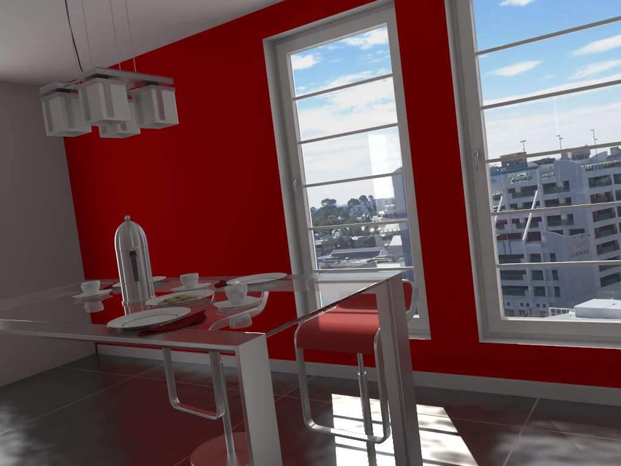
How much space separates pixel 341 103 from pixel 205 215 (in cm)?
142

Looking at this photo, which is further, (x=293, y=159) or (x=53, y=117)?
(x=293, y=159)

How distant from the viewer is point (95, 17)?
352 centimetres

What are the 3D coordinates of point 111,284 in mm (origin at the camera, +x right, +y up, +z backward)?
(-863, -225, -2331)

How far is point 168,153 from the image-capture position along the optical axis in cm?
441

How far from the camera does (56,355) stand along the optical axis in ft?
16.3

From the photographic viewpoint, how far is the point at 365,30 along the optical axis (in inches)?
136

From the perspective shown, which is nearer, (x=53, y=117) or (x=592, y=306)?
(x=53, y=117)

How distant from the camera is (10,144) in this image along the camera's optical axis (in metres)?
4.74

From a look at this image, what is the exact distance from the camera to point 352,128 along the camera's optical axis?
3.60 m

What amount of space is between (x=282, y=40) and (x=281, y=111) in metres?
0.49

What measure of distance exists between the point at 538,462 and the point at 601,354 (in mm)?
802

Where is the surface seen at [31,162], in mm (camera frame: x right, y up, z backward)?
(-2537, 642, -4886)

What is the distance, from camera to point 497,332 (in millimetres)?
3241

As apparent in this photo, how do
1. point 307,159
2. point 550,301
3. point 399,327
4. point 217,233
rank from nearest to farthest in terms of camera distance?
point 399,327 → point 550,301 → point 307,159 → point 217,233

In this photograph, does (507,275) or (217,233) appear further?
(217,233)

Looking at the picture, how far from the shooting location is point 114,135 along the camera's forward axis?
1.97 meters

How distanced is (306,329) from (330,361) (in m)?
1.59

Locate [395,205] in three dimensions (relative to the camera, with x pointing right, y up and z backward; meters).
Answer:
(0.55, 0.18, -3.50)

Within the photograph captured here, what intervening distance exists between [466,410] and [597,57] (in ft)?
6.54

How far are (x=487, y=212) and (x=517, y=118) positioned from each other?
556 millimetres

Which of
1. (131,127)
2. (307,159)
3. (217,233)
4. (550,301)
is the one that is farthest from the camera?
(217,233)

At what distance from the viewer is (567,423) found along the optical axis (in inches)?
105
